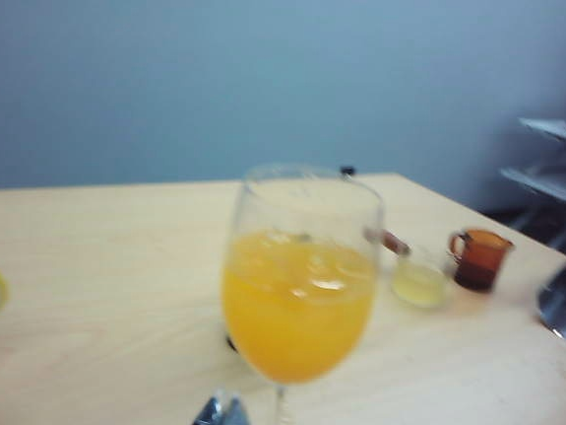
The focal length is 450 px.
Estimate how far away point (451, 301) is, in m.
0.53
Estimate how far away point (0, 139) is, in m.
1.58
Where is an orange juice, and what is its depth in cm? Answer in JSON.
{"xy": [297, 293], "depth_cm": 18.9}
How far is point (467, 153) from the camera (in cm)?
282.7
